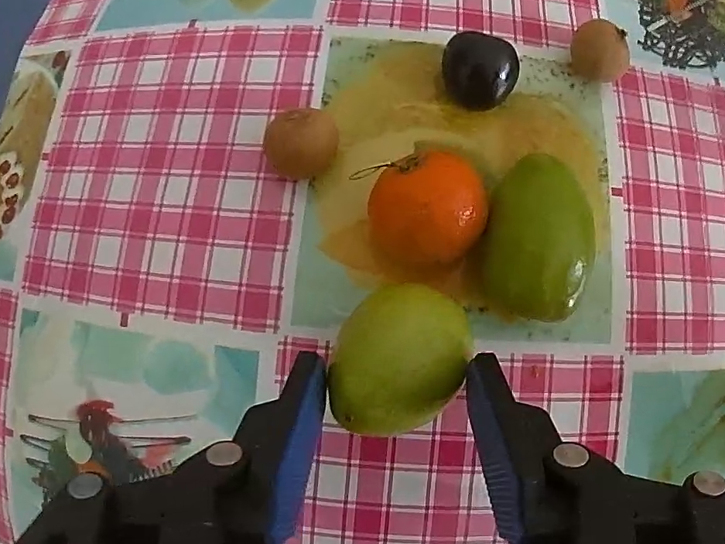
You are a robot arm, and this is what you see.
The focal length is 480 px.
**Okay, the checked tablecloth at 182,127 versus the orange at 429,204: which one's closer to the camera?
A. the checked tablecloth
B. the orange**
B

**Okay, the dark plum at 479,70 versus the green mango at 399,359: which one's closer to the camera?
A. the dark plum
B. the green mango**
B

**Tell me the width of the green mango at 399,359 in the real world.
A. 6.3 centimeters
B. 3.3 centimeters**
B

